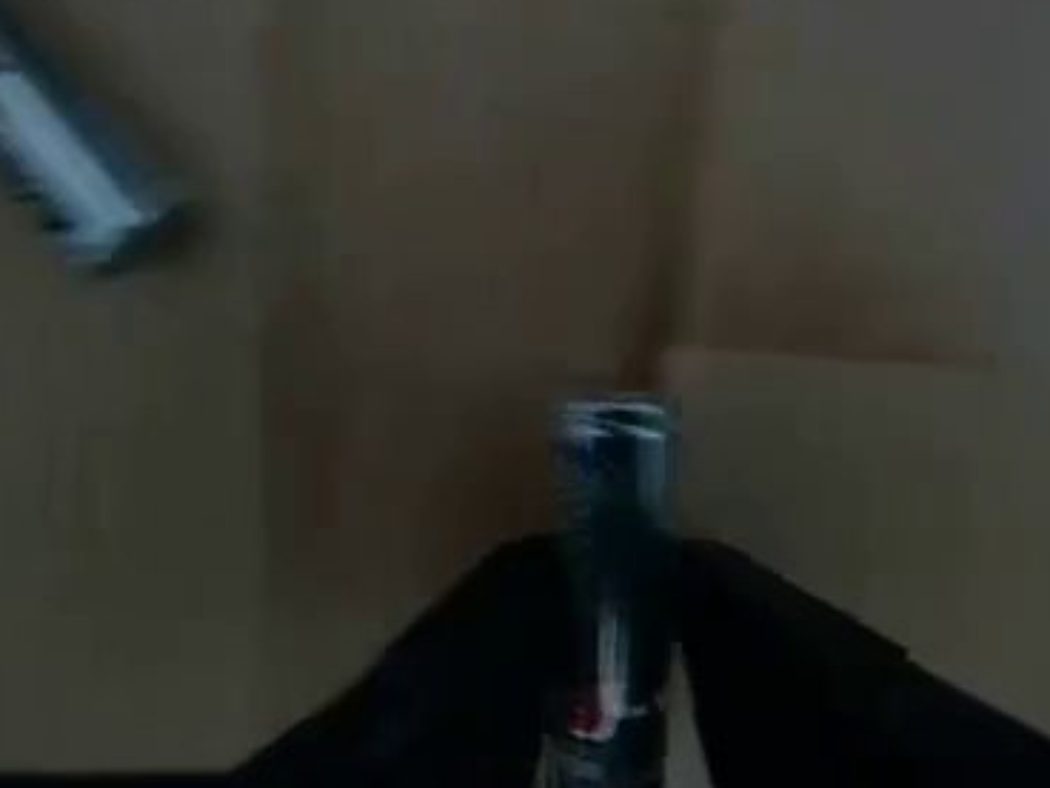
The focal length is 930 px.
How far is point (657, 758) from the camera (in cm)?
9.6
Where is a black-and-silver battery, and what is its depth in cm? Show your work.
Position in the image: (614, 443)
Edge pixels: (570, 610), (670, 614)
Size in pixels = √((670 − 570)² + (614 − 610)²) = 100 px
Physical size ≈ 1.0 cm
Distance = focal length × physical size ÷ size in pixels = 930 × 1.0 ÷ 100 = 9.3 cm
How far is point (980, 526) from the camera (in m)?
0.103
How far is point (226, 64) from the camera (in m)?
0.095
